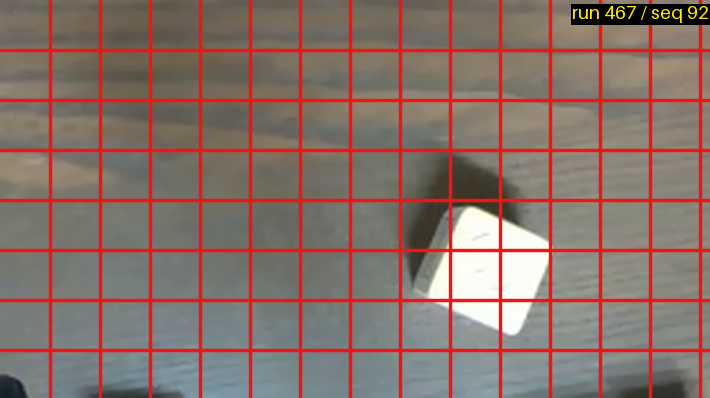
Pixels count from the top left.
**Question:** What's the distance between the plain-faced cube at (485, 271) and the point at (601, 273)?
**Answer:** ~5.7 centimetres

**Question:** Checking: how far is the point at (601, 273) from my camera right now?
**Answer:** ~28.9 centimetres

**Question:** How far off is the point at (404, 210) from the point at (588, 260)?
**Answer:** ~6.6 centimetres

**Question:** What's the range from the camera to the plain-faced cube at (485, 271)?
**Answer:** ~25.5 centimetres

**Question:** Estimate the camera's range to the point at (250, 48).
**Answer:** ~28.2 centimetres

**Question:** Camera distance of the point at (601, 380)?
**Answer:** ~28.8 centimetres

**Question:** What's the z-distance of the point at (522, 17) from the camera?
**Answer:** ~29.0 centimetres

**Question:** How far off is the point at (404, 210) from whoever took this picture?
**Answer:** ~28.4 centimetres

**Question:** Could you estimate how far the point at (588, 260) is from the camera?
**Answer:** ~28.9 centimetres

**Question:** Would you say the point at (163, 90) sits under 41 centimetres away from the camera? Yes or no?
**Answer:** yes

